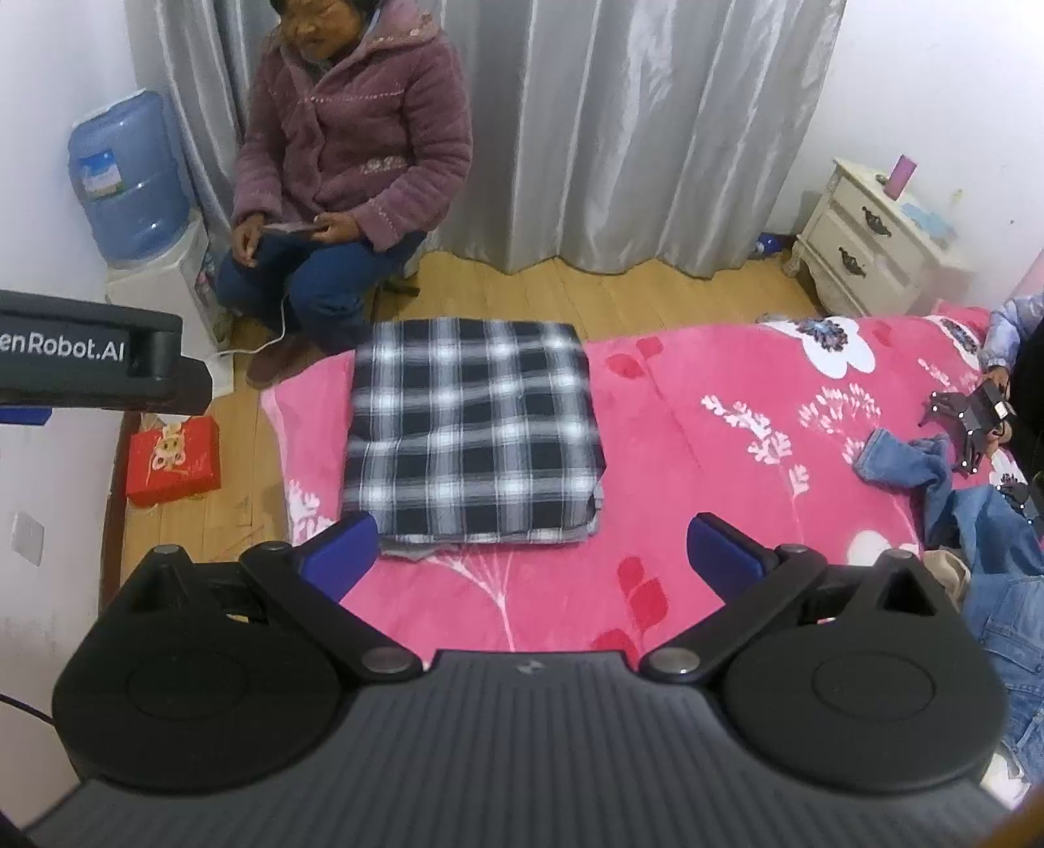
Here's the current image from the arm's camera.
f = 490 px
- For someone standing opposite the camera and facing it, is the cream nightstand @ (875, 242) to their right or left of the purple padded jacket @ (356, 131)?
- Left.
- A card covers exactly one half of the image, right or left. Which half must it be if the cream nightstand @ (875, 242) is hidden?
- Right.
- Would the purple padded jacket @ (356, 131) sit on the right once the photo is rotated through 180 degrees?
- Yes.
